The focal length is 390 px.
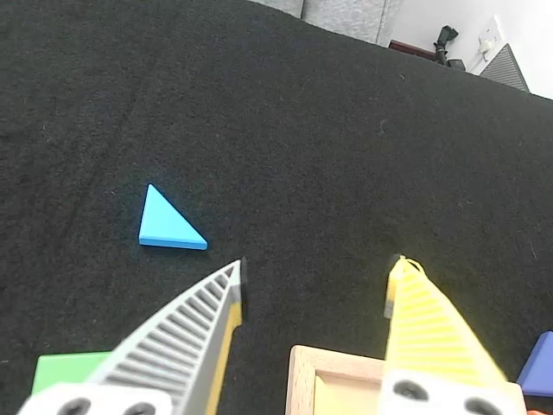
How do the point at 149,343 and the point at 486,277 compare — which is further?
the point at 486,277

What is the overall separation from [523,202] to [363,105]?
0.133 meters

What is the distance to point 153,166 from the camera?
0.229m

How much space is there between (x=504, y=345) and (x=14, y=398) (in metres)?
0.238

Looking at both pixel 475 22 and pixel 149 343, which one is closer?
pixel 149 343

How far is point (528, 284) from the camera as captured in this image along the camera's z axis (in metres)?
0.242

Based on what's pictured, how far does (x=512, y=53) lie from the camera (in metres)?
0.986

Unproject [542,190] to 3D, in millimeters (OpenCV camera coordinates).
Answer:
(203, -9, 291)

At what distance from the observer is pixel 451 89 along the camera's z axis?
333mm

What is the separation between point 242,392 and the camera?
174mm

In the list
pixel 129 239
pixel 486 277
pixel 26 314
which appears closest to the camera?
pixel 26 314

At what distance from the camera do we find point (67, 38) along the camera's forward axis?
26.8 cm

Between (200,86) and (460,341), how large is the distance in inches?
9.09

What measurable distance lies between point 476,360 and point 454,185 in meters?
0.211

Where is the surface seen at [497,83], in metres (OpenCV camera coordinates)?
(0.206, -0.107, 0.353)

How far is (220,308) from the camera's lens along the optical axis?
9.9 centimetres

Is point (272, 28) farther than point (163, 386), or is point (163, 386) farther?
point (272, 28)

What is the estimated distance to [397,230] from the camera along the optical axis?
0.242 metres

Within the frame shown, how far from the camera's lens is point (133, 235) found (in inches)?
7.99

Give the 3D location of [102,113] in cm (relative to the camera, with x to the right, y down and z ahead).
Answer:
(-10.1, -5.4, 24.1)

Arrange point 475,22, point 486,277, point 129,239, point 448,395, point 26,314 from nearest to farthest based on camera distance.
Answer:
point 448,395
point 26,314
point 129,239
point 486,277
point 475,22

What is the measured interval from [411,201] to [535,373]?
0.114 m

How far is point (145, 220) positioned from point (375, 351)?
13.4cm
